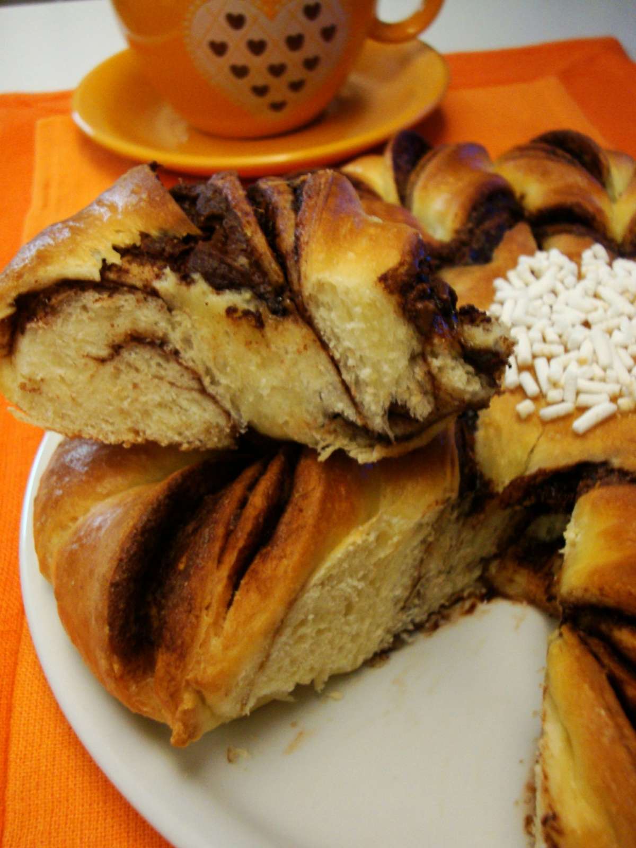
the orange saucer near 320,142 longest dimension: 14.6 cm.
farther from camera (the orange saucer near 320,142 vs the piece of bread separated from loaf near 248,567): The orange saucer.
